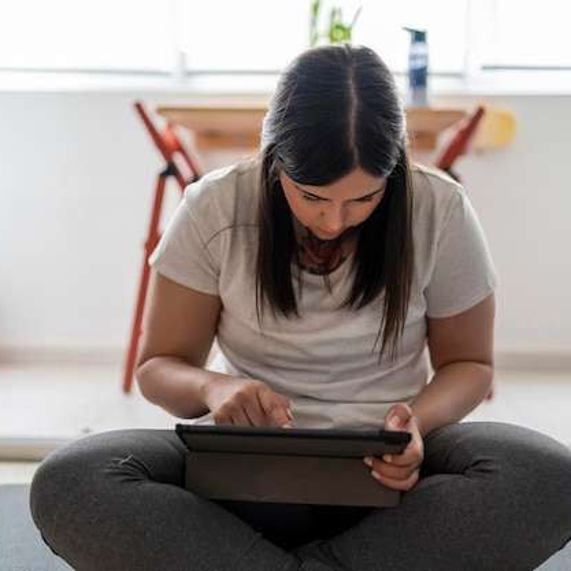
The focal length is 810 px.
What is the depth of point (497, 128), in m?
2.297
